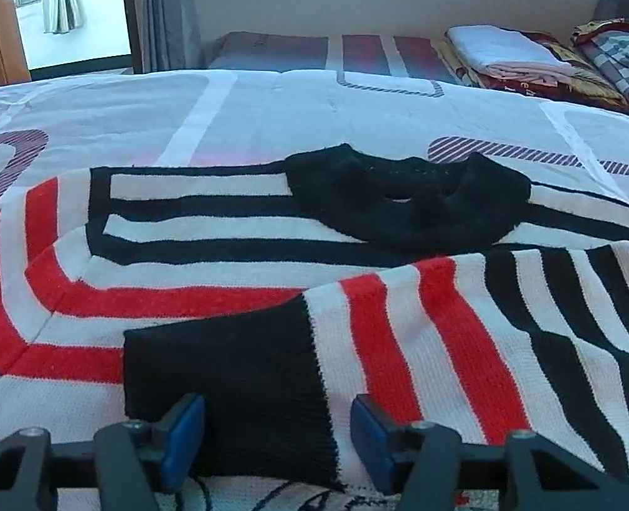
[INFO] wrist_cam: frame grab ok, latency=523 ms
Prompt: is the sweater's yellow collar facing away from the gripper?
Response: collar is black, not yellow

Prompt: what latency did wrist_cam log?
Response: 523 ms

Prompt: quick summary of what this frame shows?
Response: A striped knit sweater in white, black and red lies on a bed with a patterned sheet, with two gripper fingers at the bottom edge and folded fabrics in the back.

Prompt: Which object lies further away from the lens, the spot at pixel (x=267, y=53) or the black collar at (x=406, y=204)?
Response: spot at pixel (x=267, y=53)

